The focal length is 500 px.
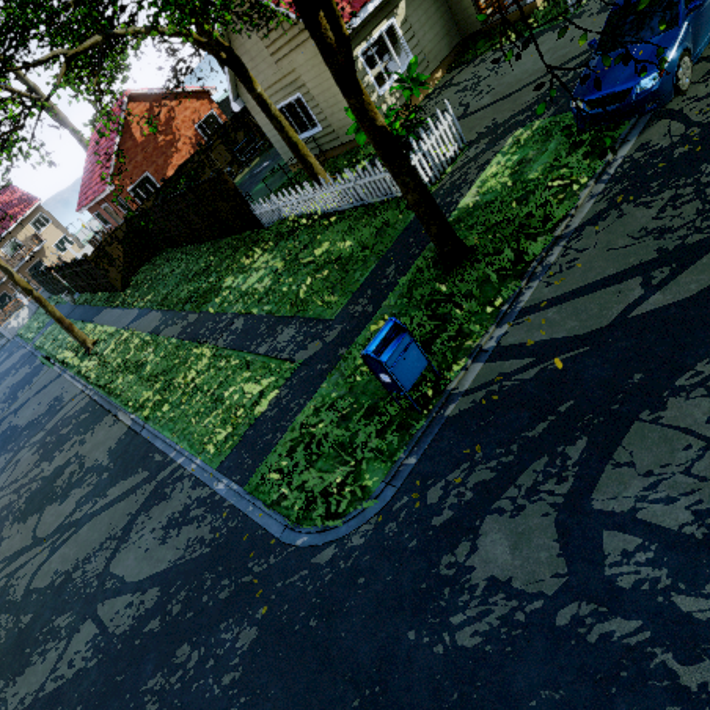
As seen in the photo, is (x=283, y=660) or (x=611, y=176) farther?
(x=611, y=176)

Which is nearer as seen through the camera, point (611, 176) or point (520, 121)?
point (611, 176)

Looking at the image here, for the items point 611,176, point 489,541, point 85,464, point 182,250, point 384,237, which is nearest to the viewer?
point 489,541

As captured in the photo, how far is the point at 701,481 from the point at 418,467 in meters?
3.13

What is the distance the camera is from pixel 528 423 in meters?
6.27

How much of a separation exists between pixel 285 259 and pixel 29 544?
10385mm

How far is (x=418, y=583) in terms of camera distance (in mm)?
5480

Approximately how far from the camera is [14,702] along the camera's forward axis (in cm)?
798

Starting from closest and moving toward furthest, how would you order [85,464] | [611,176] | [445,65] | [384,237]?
[611,176] < [384,237] < [85,464] < [445,65]

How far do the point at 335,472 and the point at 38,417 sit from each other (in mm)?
18390

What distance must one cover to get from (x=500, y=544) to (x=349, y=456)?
9.62 ft

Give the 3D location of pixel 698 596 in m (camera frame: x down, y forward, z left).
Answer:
(1.99, 4.06, -2.80)

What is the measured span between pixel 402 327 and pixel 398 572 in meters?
3.26

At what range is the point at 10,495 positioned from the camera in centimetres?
1570

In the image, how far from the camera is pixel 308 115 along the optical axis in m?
21.9

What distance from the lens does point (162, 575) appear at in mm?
8183

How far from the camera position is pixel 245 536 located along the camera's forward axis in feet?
25.2

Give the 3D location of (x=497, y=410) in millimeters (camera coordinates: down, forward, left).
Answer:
(766, 6693, -1865)

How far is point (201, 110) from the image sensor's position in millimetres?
37690

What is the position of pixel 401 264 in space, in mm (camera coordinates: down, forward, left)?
(-1859, 10988, -956)

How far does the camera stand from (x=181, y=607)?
290 inches

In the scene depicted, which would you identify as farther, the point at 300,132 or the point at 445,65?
the point at 300,132

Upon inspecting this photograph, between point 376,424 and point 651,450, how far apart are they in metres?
3.79
